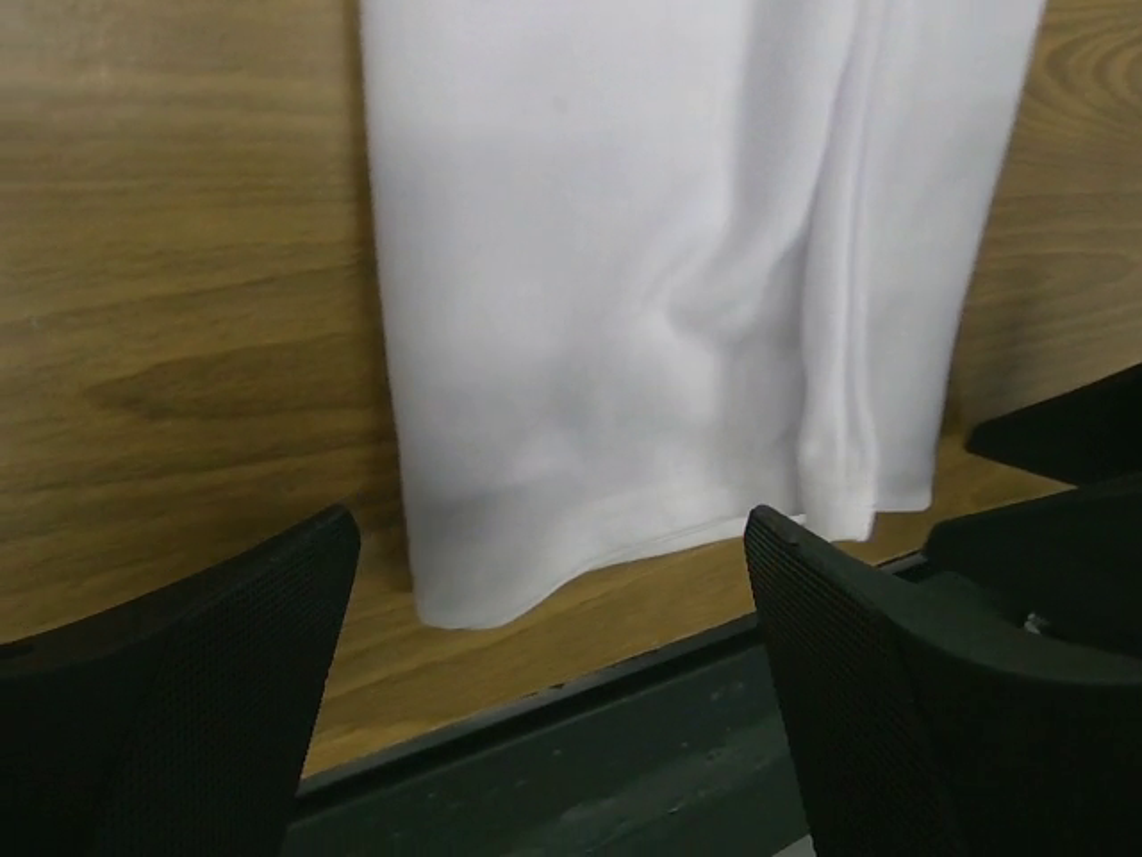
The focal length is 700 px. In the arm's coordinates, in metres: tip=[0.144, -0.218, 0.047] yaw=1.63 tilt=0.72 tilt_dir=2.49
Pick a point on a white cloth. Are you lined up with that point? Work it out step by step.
White cloth: pixel (680, 227)
Going straight down, the gripper lands at: (484, 471)
Gap right in the picture ≈ 0.057 m
Gap up in the picture ≈ 0.058 m
Picture right, in the arm's axes = (cos(yaw), sin(yaw)) = (cos(1.63), sin(1.63)) = (-0.059, 0.998)
Picture up, in the arm's axes = (-sin(yaw), cos(yaw)) = (-0.998, -0.059)
Move = gap right × picture right + gap up × picture up = 0.057 × (-0.059, 0.998) + 0.058 × (-0.998, -0.059) = (-0.061, 0.053) m
New position = tip + move = (0.144, -0.218) + (-0.061, 0.053) = (0.083, -0.165) m
Length of the move = √((-0.061)² + 0.053²) = 0.081 m
Lined up (within 0.02 m)? 0.081 ≥ 0.02, so no
